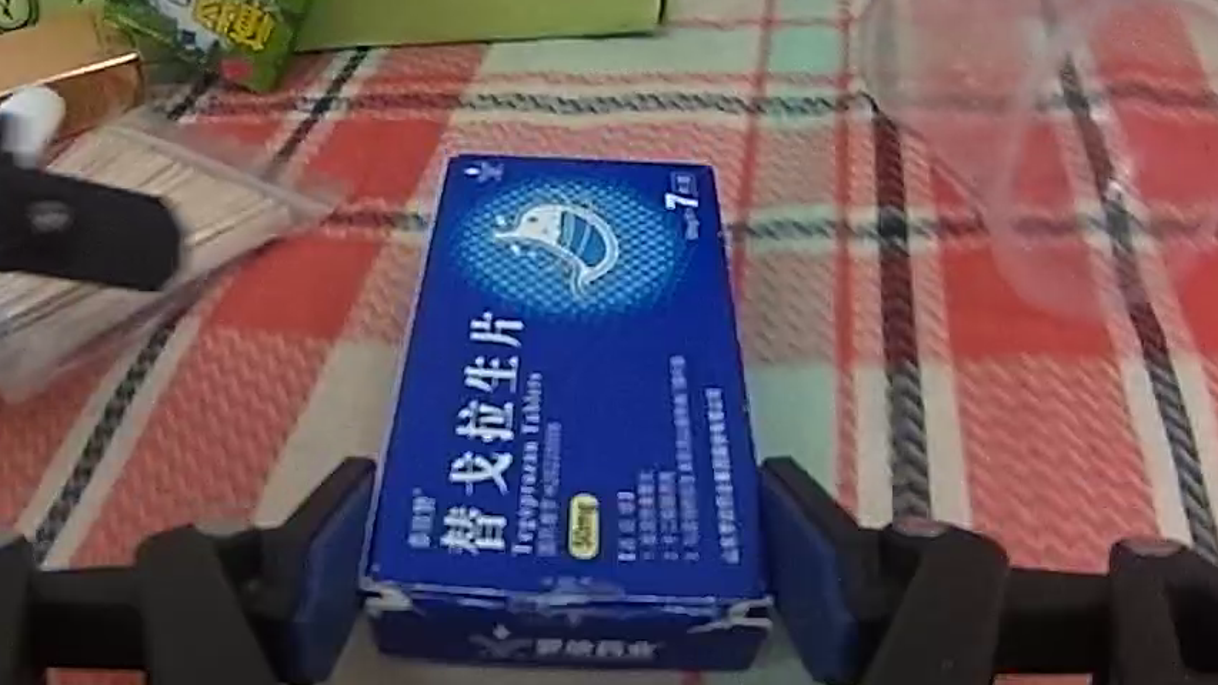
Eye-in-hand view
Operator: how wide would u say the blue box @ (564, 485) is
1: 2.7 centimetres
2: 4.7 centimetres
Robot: 2
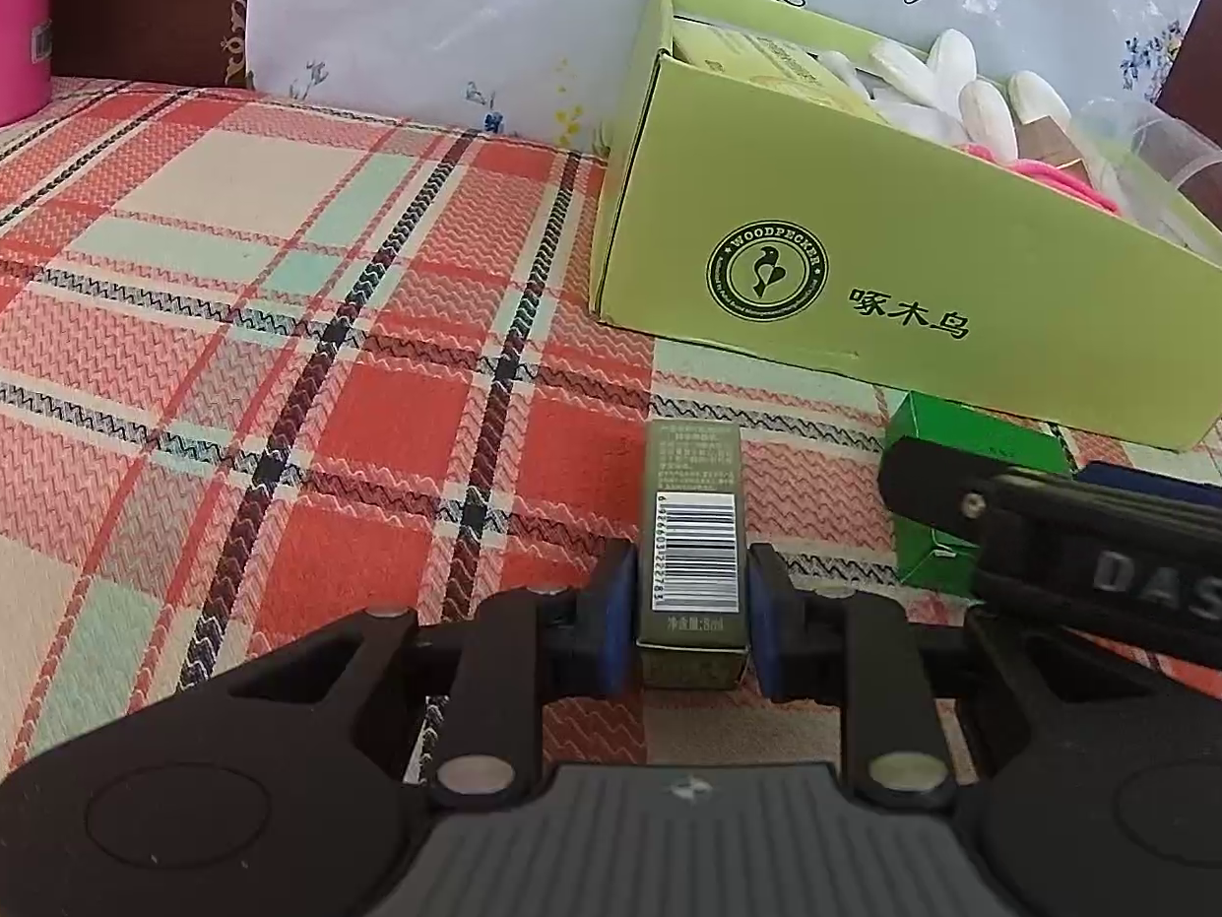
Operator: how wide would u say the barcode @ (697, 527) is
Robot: 1.5 centimetres
